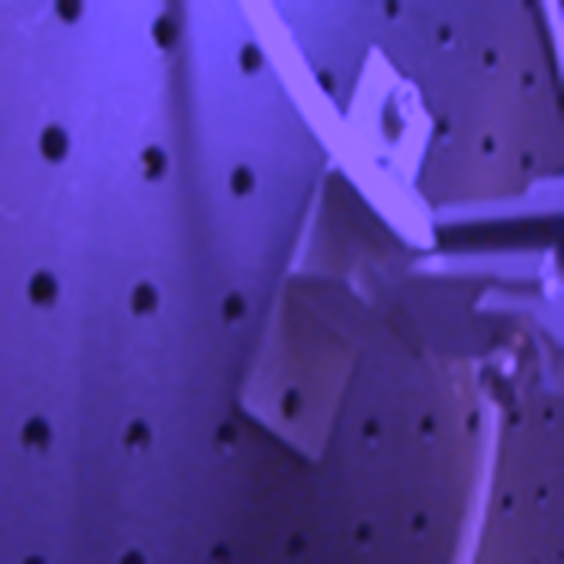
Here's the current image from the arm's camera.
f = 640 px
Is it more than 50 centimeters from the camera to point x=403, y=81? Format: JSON {"estimate": false}
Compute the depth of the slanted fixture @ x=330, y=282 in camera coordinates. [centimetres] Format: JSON {"estimate_cm": 15.2}
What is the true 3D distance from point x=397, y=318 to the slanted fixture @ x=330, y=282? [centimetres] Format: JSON {"estimate_cm": 1.8}
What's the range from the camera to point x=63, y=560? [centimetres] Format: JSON {"estimate_cm": 13.8}
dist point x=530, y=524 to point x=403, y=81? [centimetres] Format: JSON {"estimate_cm": 14.7}
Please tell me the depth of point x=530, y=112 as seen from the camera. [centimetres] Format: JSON {"estimate_cm": 23.2}
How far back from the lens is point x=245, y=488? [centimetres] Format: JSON {"estimate_cm": 16.6}
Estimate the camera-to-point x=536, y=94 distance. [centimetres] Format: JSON {"estimate_cm": 23.5}
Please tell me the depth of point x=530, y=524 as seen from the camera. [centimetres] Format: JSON {"estimate_cm": 24.1}
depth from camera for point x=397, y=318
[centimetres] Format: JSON {"estimate_cm": 15.6}
